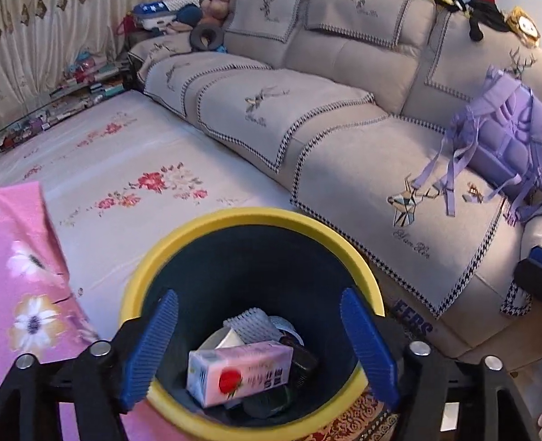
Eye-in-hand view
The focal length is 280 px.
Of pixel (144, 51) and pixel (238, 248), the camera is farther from pixel (144, 51).
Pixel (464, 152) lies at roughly 0.681 meters from the camera.
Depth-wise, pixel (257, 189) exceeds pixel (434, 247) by 0.456 meters.
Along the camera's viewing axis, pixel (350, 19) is 1.054 meters out.
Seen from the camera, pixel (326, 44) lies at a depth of 1.187 meters.
